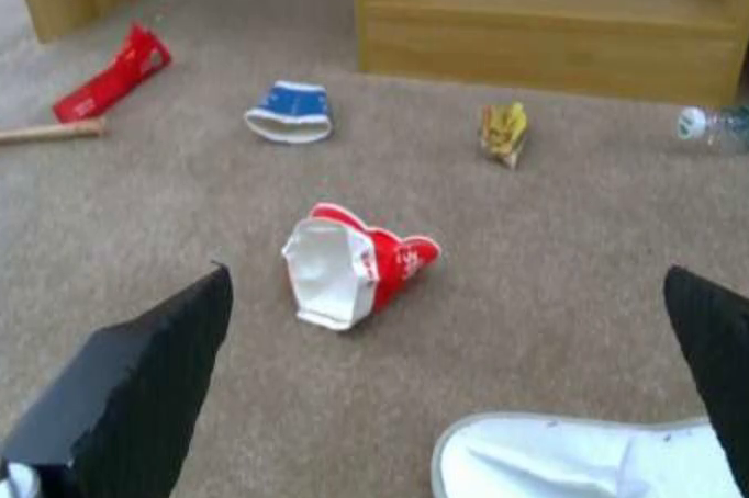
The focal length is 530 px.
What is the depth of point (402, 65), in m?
0.864
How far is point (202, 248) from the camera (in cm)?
60.3
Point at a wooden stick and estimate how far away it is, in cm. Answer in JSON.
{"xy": [86, 128], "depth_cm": 77.8}
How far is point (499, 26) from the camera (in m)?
0.799
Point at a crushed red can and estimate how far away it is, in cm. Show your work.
Location: (144, 55)
Edges: (73, 121), (157, 37)
Size in the image = √((157 − 73)² + (121 − 37)²) = 119 px
True size ≈ 20.5 cm
Distance from the camera = focal length × true size / size in the image = 530 × 20.5 / 119 = 91.3 cm
